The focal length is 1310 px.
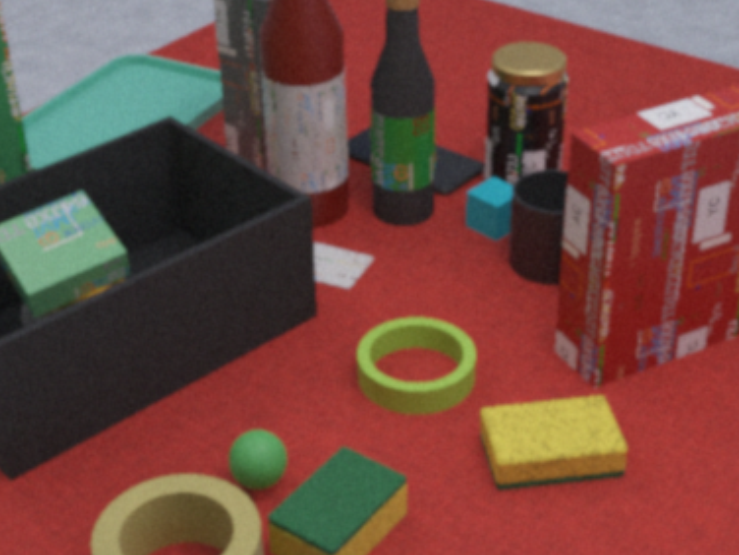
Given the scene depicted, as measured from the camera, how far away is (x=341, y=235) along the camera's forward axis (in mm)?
1243

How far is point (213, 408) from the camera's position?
3.412 feet

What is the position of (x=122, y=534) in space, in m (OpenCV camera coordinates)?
(-0.164, 0.171, 0.874)

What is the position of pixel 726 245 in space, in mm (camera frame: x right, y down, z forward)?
(280, -26, 1036)

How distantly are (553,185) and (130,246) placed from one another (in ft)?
1.289

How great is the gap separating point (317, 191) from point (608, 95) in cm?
41.2

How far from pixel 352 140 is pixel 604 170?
47.1 centimetres

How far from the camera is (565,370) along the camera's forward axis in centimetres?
107.1

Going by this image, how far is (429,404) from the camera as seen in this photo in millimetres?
1025

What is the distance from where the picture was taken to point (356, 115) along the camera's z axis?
1441mm

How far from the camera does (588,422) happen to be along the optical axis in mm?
976

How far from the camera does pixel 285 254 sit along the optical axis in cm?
107.8

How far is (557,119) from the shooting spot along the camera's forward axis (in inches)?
48.97
